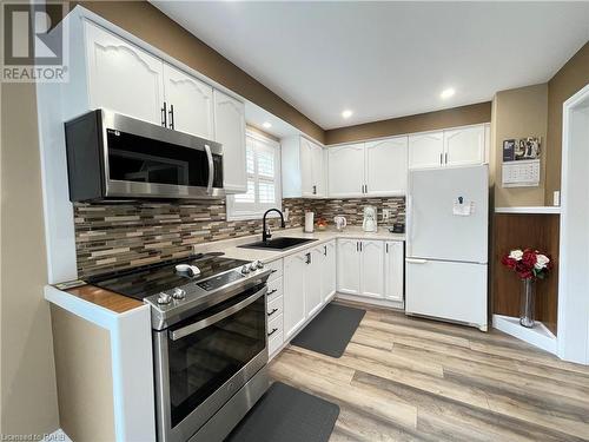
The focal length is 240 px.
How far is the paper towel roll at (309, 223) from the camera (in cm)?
362.5
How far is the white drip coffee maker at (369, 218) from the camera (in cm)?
354.1
